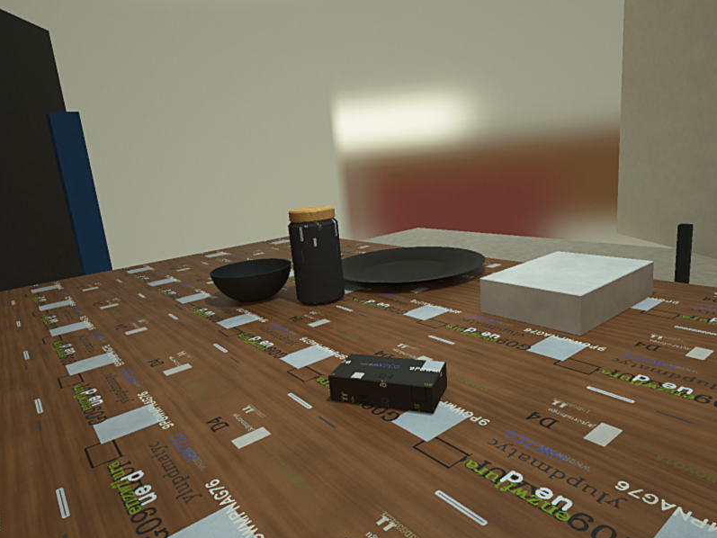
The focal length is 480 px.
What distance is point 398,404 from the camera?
358 mm

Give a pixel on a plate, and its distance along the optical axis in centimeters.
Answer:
(409, 264), 80.4 centimeters

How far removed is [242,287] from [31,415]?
28.9 centimetres

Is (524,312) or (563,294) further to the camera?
(524,312)

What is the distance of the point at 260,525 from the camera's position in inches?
10.07

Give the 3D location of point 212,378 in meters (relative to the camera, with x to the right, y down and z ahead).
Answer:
(-0.136, 0.102, 0.444)

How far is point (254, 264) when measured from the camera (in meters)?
0.752

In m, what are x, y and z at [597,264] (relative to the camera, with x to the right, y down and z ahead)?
(0.279, -0.006, 0.556)

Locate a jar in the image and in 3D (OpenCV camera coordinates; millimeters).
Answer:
[316, 255], at (-55, -18, 616)

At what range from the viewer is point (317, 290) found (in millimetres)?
627

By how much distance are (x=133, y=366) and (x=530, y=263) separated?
0.467 meters

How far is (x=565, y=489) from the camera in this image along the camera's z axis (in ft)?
0.858

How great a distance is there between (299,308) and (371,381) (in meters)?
0.288

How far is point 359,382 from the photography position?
0.367 meters

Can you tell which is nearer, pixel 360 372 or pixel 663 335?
pixel 360 372

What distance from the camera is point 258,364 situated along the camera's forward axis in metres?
0.465

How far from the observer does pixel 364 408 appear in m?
0.365

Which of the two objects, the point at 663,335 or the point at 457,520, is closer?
the point at 457,520

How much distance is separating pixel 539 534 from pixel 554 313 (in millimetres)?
281

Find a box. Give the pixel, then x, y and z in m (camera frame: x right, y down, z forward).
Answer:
(567,291), at (0.205, 0.022, 0.468)
